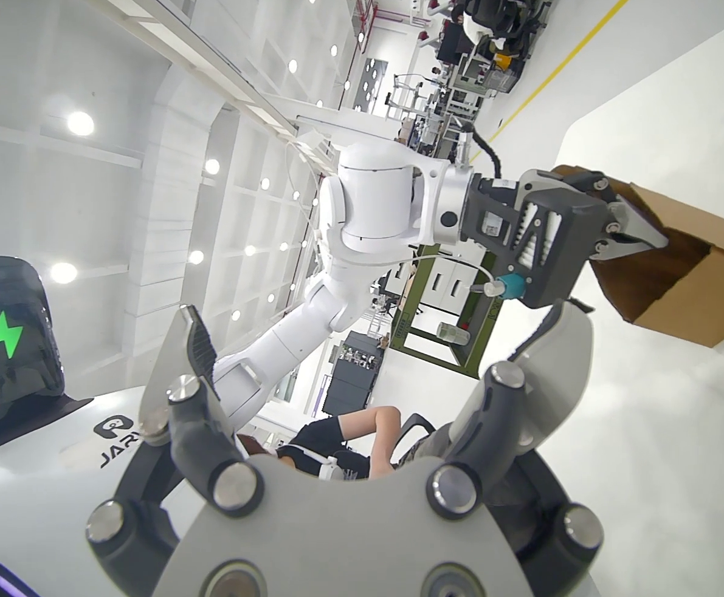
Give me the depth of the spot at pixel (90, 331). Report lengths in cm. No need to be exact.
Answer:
360 centimetres.
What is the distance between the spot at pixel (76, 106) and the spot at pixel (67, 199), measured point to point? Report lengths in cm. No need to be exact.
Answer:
100 centimetres.
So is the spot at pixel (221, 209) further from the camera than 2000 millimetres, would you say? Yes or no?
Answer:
Yes.
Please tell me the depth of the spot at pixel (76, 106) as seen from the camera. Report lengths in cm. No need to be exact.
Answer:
270 centimetres.
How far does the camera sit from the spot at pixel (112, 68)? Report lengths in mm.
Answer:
2827 millimetres.
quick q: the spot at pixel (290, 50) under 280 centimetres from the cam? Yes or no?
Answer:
No.
